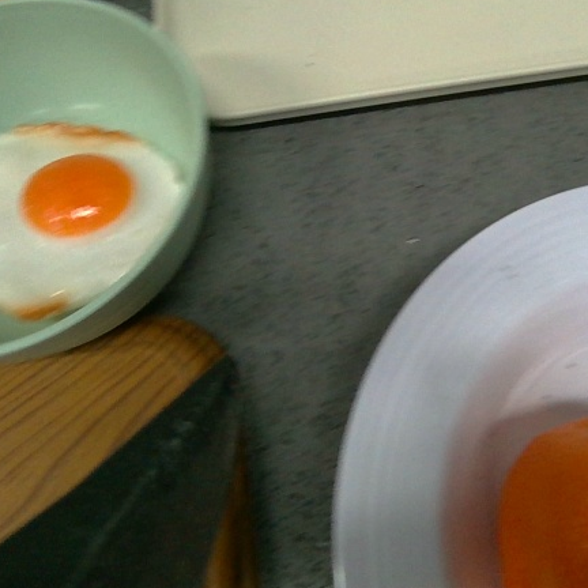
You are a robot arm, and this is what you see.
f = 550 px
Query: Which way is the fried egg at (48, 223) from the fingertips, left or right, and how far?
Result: left: 12 centimetres
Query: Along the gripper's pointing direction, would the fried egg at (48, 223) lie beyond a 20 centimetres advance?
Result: no
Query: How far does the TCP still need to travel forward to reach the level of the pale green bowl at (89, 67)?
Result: about 14 centimetres
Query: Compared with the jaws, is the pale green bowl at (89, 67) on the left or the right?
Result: left
